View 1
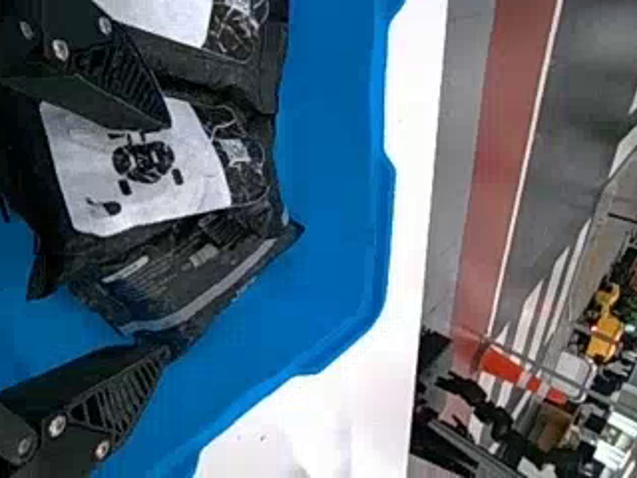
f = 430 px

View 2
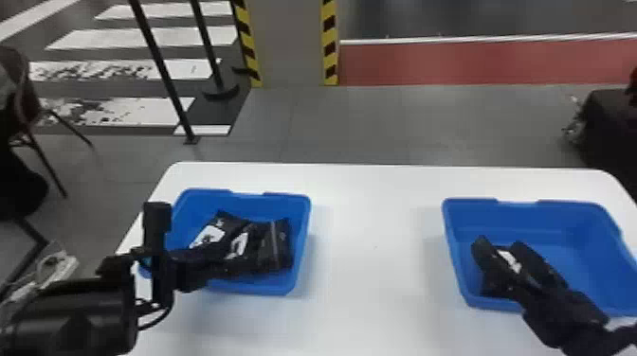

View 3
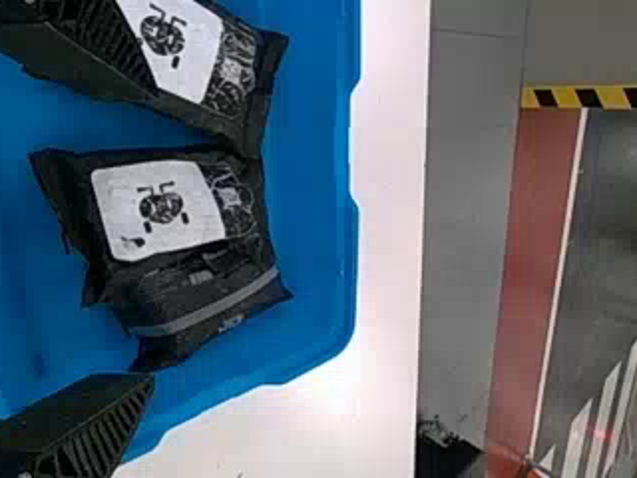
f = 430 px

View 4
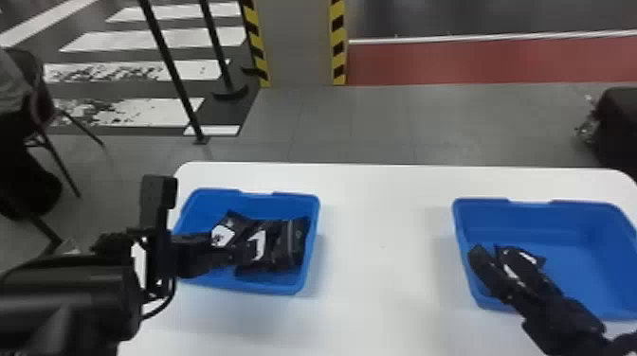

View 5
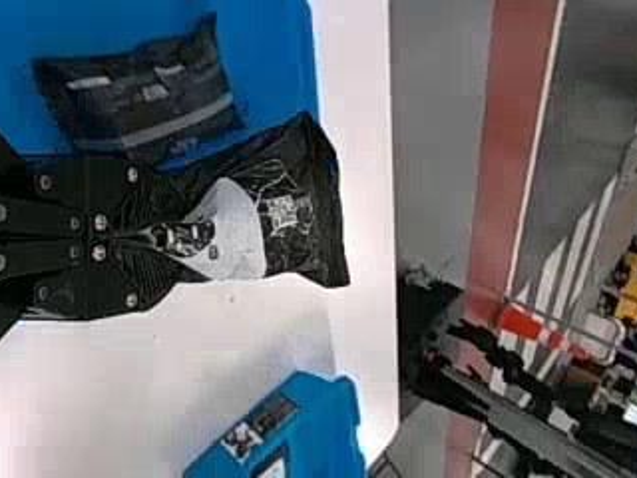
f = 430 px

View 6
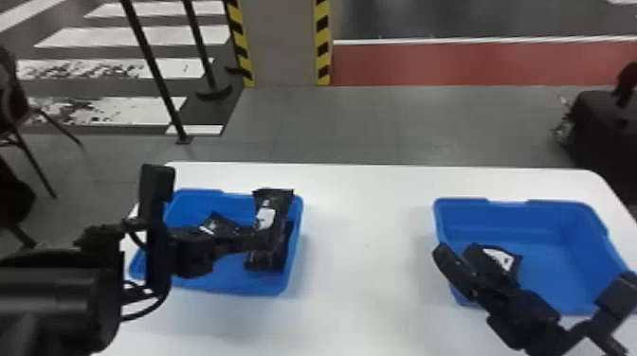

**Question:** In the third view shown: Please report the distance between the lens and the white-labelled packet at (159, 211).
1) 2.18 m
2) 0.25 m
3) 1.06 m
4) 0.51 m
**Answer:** 2

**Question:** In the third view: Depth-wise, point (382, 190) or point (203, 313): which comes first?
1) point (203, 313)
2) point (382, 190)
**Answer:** 1

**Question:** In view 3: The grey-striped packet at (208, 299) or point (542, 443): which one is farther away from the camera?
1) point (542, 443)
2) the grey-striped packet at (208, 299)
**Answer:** 1

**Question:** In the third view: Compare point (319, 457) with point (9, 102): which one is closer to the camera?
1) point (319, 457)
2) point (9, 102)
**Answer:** 2

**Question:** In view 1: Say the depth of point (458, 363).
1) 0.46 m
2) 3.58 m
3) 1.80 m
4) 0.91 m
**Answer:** 2

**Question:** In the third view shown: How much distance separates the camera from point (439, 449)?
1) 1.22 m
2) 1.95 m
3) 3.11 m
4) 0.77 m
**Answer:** 2

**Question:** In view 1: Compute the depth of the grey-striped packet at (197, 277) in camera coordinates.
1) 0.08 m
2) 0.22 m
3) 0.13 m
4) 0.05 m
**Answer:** 2

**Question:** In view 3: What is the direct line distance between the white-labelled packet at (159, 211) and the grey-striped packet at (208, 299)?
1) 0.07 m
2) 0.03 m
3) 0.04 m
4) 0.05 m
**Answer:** 1

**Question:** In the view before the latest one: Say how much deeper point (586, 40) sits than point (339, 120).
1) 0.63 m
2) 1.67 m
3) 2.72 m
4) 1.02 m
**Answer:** 3

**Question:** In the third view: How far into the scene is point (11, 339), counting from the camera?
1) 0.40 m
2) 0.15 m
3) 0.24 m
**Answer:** 3

